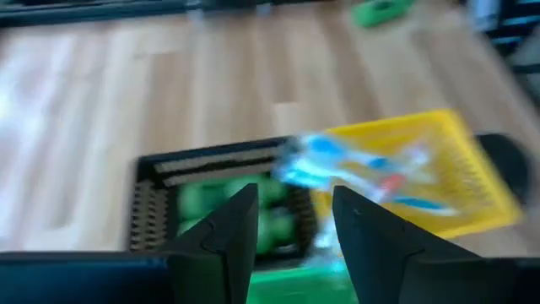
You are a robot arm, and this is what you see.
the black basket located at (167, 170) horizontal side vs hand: left
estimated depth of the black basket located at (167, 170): 26 cm
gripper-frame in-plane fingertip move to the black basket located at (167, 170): left 11 cm; down 5 cm
